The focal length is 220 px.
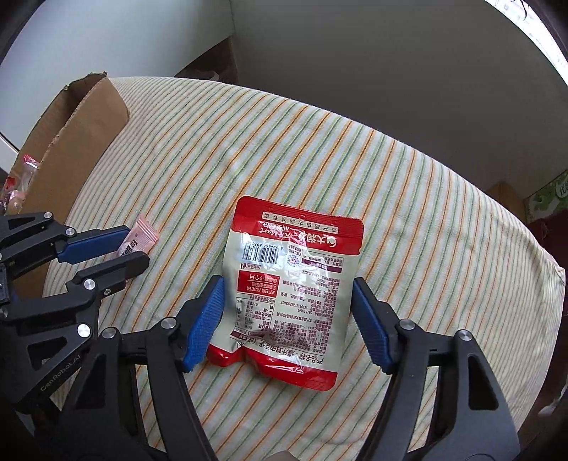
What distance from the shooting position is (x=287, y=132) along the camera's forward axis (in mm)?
150

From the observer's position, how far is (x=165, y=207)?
0.440 ft

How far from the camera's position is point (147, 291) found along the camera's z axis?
116 millimetres

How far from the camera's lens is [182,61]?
389 mm

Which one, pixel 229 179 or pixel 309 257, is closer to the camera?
pixel 309 257

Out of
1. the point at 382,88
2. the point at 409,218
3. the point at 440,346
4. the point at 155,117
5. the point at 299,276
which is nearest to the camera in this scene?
the point at 440,346

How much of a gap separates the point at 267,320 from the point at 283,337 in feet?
0.041

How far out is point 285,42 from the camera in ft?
1.476

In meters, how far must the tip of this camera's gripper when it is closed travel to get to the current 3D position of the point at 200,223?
0.066

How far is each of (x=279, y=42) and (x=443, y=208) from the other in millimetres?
609

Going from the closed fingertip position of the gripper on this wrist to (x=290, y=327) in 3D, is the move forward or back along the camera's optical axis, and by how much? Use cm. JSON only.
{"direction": "back", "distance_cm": 2.7}

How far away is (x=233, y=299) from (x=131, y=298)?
77 mm

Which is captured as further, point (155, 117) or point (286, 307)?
point (155, 117)

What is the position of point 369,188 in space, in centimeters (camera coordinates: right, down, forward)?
(5.6, -2.4, 13.5)

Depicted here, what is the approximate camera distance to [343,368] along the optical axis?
0.336 feet

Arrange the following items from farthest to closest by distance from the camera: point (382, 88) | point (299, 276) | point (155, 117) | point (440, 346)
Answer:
1. point (382, 88)
2. point (155, 117)
3. point (299, 276)
4. point (440, 346)

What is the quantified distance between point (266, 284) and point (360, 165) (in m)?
0.099

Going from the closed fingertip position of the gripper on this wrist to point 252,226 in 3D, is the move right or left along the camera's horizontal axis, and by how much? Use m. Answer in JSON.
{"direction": "left", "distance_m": 0.019}

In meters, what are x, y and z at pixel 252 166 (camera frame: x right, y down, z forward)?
(-0.022, -0.039, 0.142)

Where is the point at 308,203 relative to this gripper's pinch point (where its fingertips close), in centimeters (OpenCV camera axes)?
(1.3, -4.9, 0.3)

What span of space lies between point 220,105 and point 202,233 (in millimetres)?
113

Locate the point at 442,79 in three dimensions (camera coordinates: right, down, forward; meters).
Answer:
(0.373, -0.344, 0.328)

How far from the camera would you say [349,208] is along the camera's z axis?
13.1 cm

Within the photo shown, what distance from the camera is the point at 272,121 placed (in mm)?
153

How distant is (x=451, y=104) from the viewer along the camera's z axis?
1.217 feet

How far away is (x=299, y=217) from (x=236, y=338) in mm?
73

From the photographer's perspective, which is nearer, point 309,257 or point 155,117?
point 309,257
